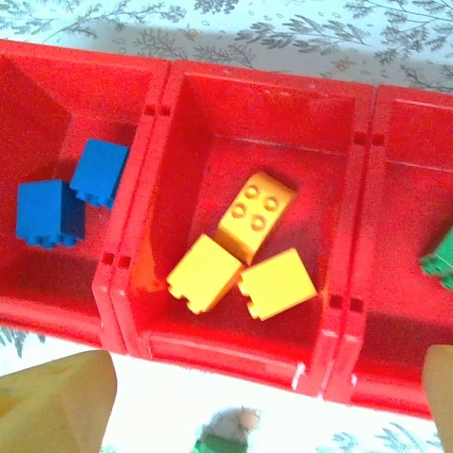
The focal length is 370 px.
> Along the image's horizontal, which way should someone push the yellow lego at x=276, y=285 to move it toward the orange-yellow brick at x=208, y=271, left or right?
Left.
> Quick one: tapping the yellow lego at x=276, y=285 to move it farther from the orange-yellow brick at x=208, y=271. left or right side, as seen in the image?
Left.
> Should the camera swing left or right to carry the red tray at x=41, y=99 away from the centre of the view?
Right.
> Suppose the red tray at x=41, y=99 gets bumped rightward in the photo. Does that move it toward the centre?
Yes.
